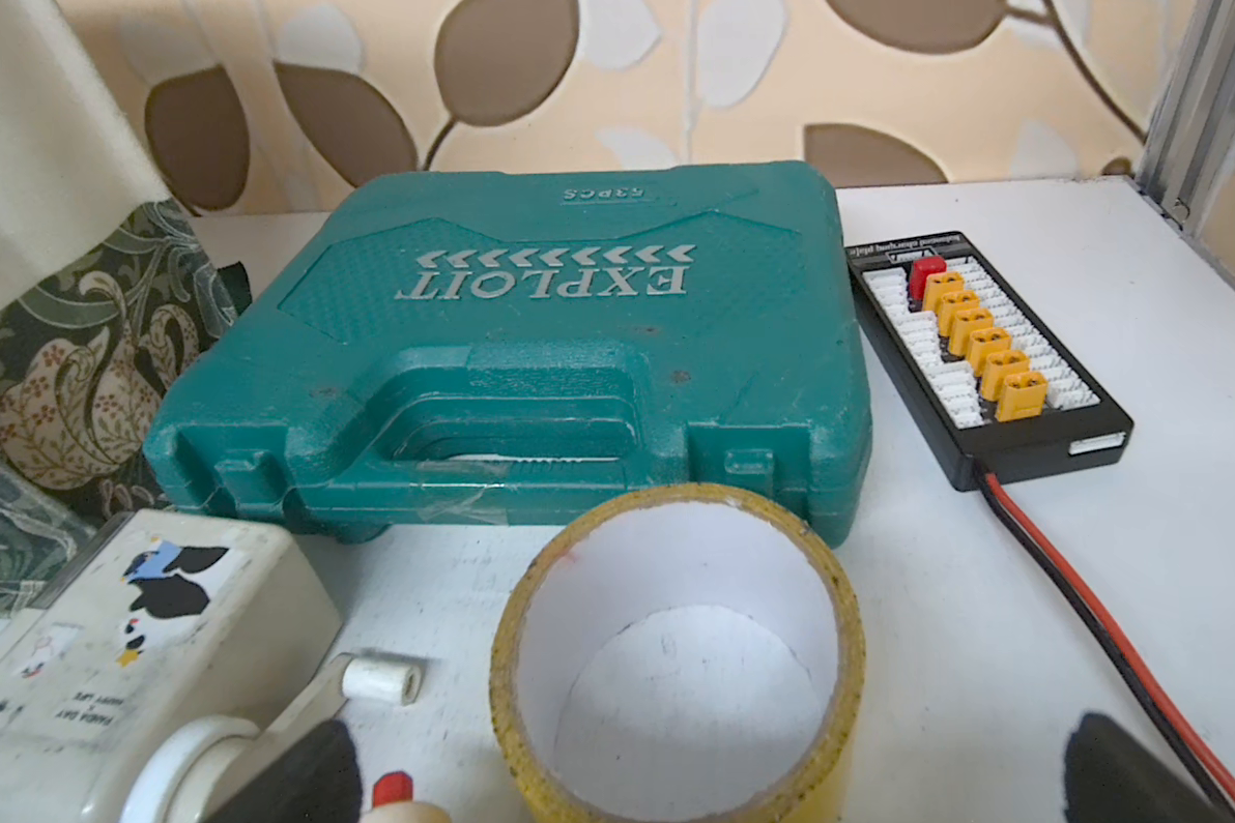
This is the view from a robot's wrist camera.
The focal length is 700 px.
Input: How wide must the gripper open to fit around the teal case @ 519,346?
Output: approx. 9.2 in
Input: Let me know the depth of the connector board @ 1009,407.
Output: approx. 10.5 in
